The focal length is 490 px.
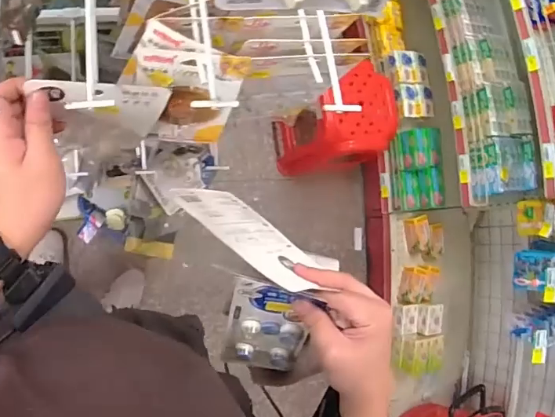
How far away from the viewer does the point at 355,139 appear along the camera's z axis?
1471mm

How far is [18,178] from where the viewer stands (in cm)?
33.9

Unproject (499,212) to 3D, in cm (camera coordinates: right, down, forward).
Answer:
(84.6, 2.3, 167.7)

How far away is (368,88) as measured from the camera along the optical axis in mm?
1455

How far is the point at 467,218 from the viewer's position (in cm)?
179.8

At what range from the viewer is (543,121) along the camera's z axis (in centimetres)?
107.8

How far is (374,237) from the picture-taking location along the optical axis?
176.5cm

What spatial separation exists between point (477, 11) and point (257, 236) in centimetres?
118.3

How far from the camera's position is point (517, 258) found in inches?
51.37

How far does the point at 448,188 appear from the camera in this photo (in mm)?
1660

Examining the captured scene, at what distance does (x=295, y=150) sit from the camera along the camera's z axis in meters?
1.584

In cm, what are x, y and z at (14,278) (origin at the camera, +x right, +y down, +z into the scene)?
(-21.1, 6.1, 35.1)

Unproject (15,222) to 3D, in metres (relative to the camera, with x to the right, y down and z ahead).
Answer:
(-0.205, 0.013, 0.342)
